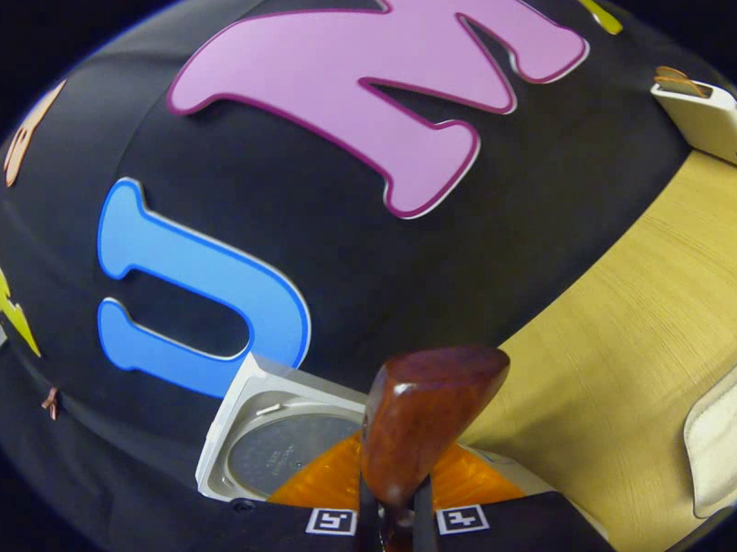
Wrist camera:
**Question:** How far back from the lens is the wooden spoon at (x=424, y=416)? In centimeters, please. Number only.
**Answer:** 6.8

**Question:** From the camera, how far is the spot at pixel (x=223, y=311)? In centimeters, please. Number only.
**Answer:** 30.3

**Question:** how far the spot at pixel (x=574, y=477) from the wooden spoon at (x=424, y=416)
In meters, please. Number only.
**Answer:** 0.405

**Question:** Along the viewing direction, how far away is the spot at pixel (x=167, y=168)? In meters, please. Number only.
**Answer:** 0.223

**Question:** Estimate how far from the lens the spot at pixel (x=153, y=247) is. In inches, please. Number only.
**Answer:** 9.9

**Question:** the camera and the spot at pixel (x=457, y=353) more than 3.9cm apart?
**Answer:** yes

